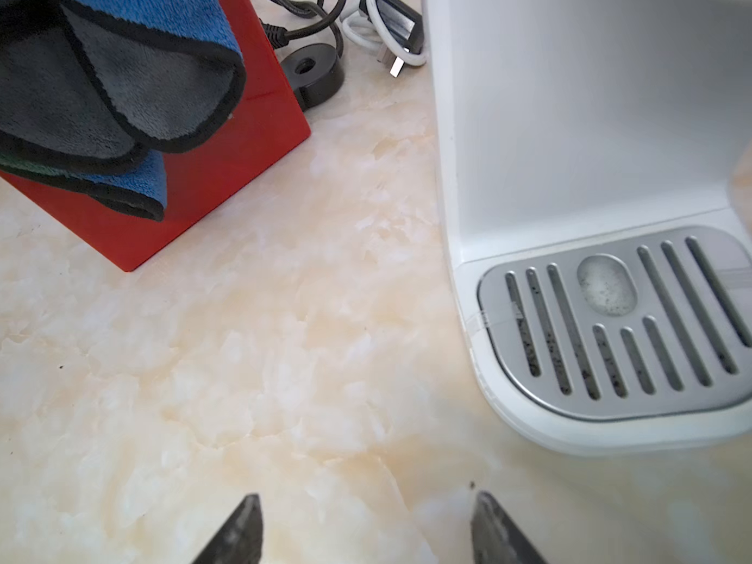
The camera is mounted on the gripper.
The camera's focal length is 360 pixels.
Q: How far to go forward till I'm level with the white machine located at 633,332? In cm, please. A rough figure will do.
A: 6 cm
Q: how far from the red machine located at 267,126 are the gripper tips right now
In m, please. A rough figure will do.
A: 0.26 m
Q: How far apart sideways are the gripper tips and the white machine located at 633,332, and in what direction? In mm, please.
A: 104 mm to the right
